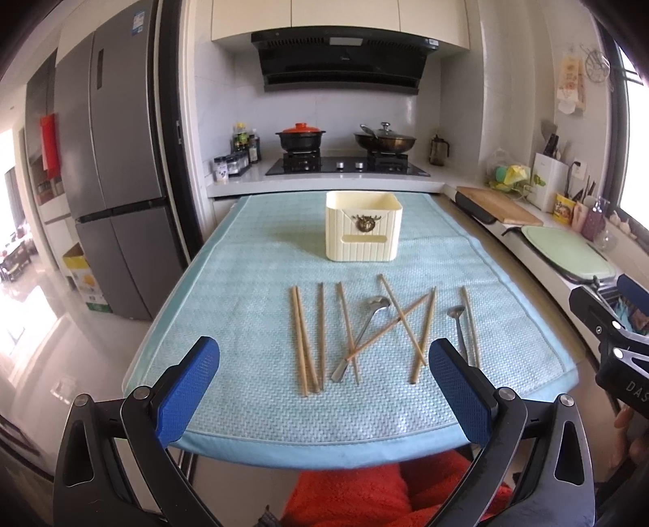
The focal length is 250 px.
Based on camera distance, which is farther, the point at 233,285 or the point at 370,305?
the point at 233,285

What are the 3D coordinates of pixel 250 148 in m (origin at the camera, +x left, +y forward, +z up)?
(0.413, 1.278, 0.684)

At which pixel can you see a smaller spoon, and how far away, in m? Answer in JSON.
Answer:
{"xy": [458, 330], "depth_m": 0.373}

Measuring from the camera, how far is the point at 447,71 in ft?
3.256

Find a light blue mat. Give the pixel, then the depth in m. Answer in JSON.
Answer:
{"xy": [252, 292], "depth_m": 0.474}

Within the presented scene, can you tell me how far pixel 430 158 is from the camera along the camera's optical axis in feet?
4.446

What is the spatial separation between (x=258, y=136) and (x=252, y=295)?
4.083ft

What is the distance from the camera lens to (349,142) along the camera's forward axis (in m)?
1.378

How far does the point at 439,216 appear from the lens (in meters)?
0.786

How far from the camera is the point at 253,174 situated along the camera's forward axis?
1.060 meters

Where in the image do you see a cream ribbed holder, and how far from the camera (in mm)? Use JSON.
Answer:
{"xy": [364, 231], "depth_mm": 509}

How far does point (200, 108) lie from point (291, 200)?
1.912ft

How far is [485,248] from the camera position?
1.982 ft

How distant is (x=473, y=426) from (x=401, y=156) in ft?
4.150

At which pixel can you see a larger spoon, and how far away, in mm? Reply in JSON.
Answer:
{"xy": [362, 328], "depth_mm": 388}

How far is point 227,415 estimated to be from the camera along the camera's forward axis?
0.863 ft

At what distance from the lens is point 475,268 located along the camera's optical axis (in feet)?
1.731

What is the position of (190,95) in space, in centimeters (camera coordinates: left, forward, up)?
(50.4, 68.4, 65.6)

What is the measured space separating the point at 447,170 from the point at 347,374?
129.3 cm

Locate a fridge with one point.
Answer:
(109, 161)

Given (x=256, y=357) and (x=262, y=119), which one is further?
(x=262, y=119)

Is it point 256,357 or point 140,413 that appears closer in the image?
point 140,413
